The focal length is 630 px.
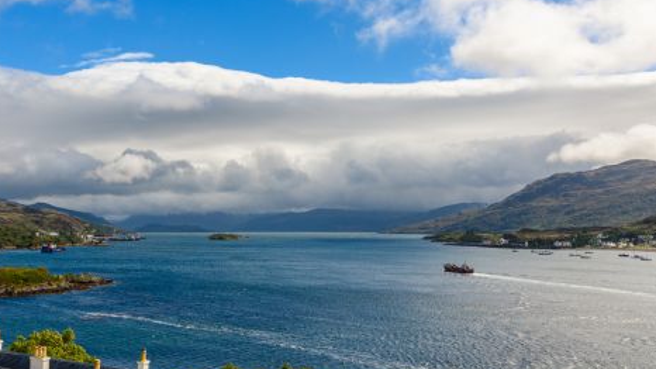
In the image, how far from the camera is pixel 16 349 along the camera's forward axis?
62.7 m

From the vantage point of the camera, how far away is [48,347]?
203 ft

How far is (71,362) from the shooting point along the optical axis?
44.9m

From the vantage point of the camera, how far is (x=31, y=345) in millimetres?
59661

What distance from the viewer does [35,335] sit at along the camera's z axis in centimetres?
6284
